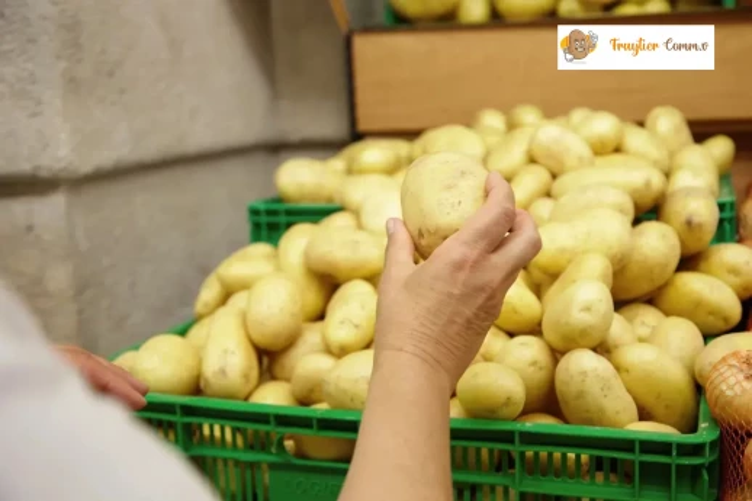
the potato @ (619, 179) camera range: 1.2 metres.
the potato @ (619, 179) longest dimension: 0.1 metres.
